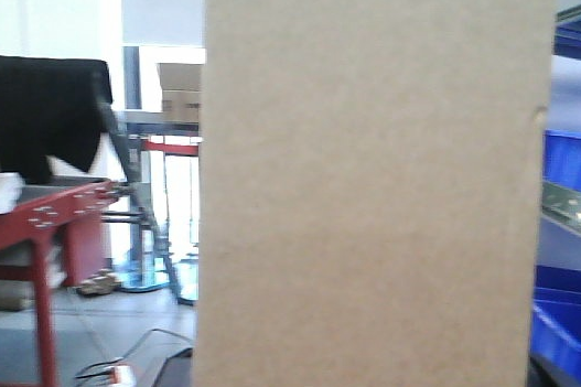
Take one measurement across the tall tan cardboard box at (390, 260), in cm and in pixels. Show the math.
Real size ≈ 4.6 cm
Edges: (201, 254), (531, 266)
Apparent size = √((531 - 201)² + (266 - 254)²) = 330 px
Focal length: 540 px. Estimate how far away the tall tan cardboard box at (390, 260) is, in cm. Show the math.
Distance from the camera = focal length × real size / apparent size = 540 × 4.6 / 330 = 7.5 cm
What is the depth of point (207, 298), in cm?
7.5
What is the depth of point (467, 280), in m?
0.075
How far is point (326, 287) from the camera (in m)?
0.074
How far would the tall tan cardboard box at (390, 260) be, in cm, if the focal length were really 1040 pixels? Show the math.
Distance from the camera = focal length × real size / apparent size = 1040 × 4.6 / 330 = 14.5 cm
